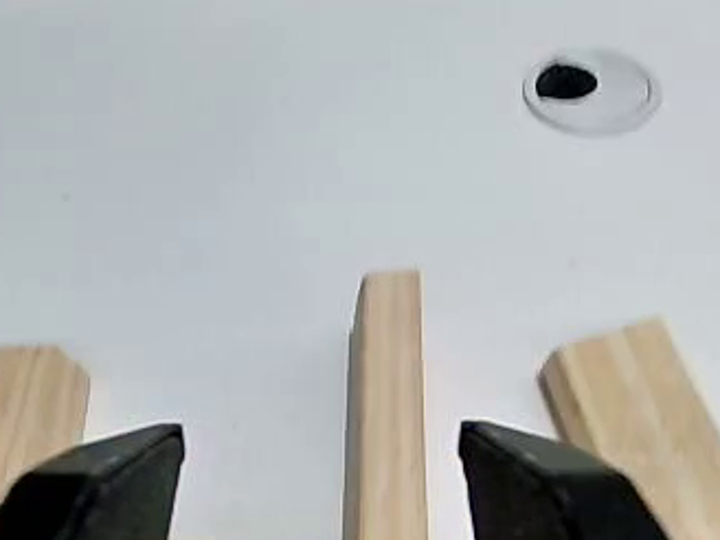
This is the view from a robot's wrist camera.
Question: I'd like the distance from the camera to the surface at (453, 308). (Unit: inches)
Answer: about 9.8 inches

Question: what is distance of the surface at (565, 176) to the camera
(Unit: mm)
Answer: about 291 millimeters

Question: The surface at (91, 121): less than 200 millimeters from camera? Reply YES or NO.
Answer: NO

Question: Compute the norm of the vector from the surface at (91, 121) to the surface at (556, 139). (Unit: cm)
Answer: about 21.3 centimeters

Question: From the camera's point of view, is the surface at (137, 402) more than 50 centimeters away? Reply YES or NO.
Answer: NO

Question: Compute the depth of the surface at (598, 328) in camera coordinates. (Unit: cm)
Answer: about 24.3 centimeters

